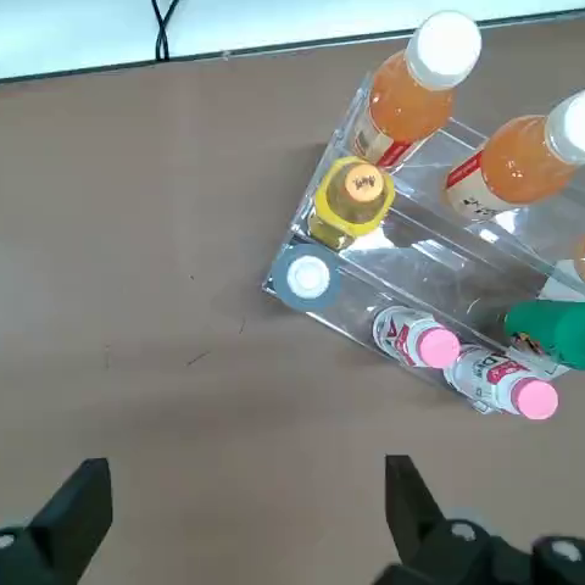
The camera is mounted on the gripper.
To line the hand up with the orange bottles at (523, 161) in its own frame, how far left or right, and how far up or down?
It's 0.17 m right and 0.13 m up in the gripper's frame.
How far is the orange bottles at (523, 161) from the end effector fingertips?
I'd put it at 0.28 m.
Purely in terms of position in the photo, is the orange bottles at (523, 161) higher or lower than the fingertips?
In the photo, the orange bottles at (523, 161) appears higher than the fingertips.
